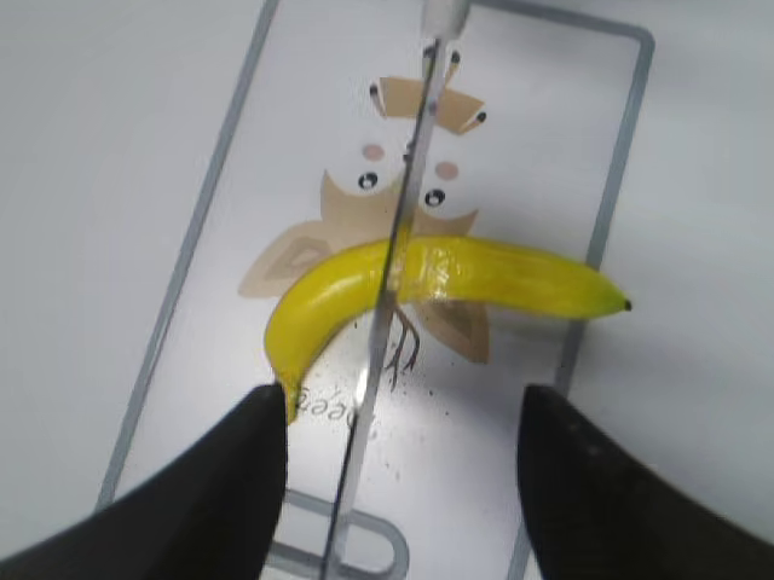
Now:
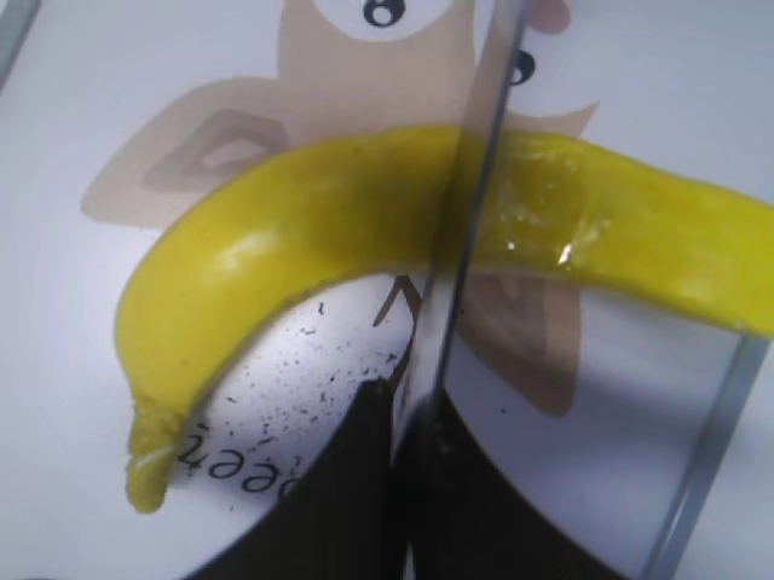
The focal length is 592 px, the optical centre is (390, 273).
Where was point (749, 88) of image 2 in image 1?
[583, 154]
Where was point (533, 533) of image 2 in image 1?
on the gripper
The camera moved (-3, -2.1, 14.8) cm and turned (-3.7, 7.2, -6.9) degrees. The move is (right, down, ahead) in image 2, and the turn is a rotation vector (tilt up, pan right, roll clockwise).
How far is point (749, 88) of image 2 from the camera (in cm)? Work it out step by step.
Same point in image 1: (583, 154)
Lens distortion: small
Without the rotation = (583, 154) rotated by (3.7, -7.2, 6.9) degrees = (520, 138)
Shift in x = 520 - 749 = -229 px
Pixels from centre = 520 - 390 = 130 px
Depth = (focal length × move right - pixels from centre × move ahead) / shift = (592 × (-3) - 130 × 14.8) / (-229) = (-1776 - 1924) / (-229) = -3700 / (-229) = 16.2 cm
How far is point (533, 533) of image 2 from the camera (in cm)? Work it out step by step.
Same point in image 1: it moves with the camera, so can't triangulate
Depth by eye ≈ 7.0 cm
